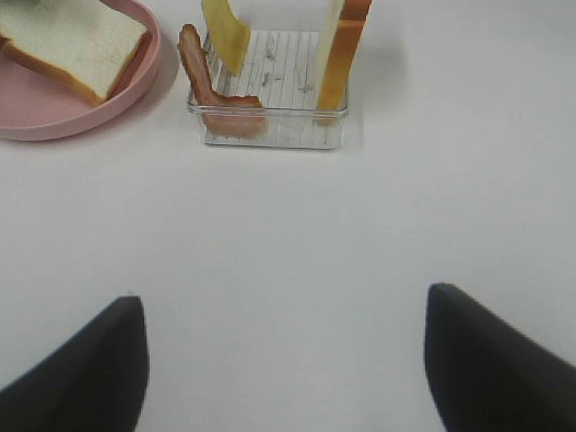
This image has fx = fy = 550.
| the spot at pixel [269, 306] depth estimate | 15 in |
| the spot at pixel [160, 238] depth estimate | 17 in |
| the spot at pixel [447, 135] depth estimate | 19 in |
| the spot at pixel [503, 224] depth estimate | 17 in |
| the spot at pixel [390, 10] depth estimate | 23 in |
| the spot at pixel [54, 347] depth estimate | 15 in |
